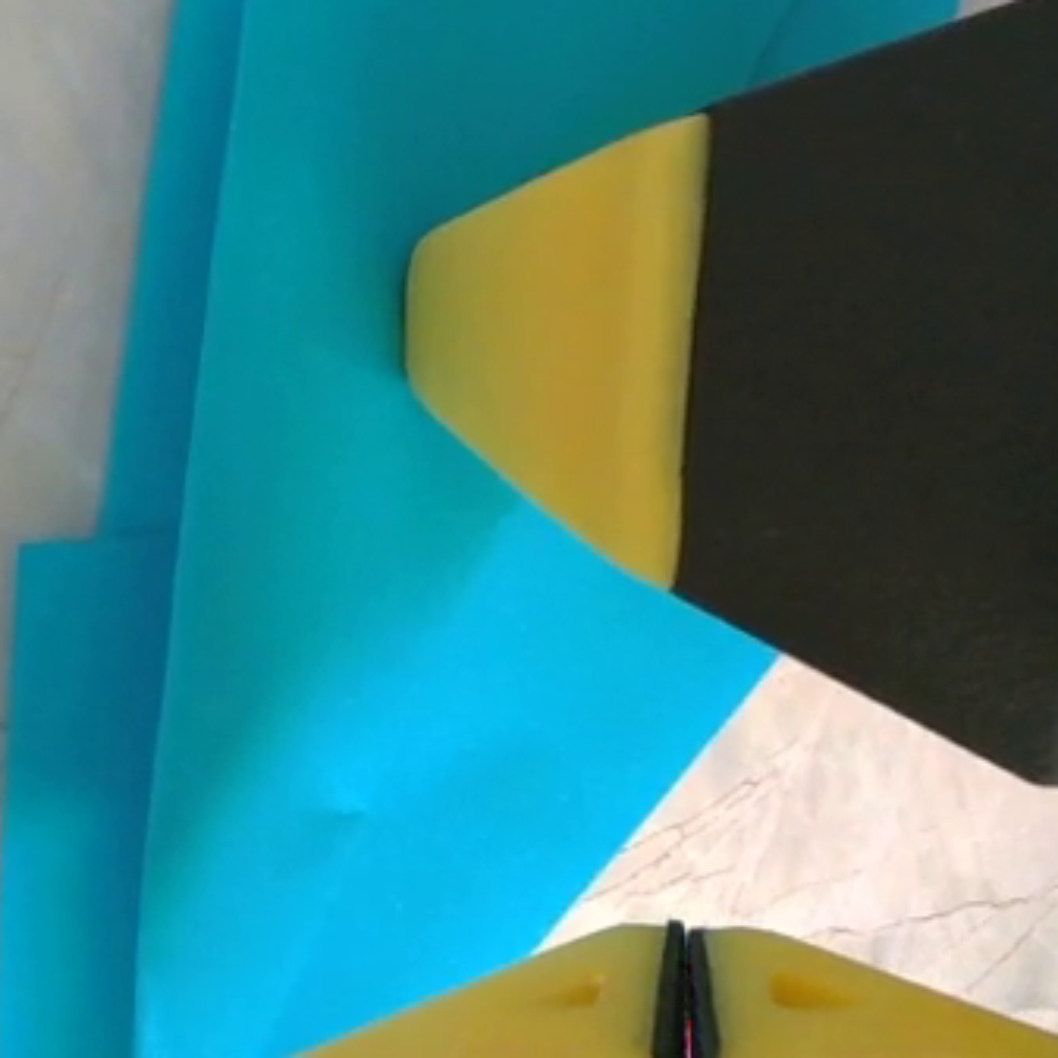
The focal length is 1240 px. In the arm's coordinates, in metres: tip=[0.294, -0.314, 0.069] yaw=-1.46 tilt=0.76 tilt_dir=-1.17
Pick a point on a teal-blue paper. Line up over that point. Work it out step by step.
Teal-blue paper: at (431, 707)
Going straight down, the gripper lands at: (369, 776)
Error right in the image: about 0.008 m
Error up in the image: about 0.006 m
Image right, in the arm's axes = (cos(yaw), sin(yaw)) = (cos(-1.46), sin(-1.46)) = (0.111, -0.994)
Image up, in the arm's axes = (-sin(yaw), cos(yaw)) = (0.994, 0.111)
Move = error right * image right + error up * image up = 0.008 * (0.111, -0.994) + 0.006 * (0.994, 0.111) = (0.007, -0.007) m
Goal = tip + move = (0.294, -0.314) + (0.007, -0.007) = (0.301, -0.321) m
Distance to move = sqrt(0.007^2 + (-0.007)^2) = 0.010 m
Lined up already (within 0.02 m)? 0.010 < 0.02, so yes
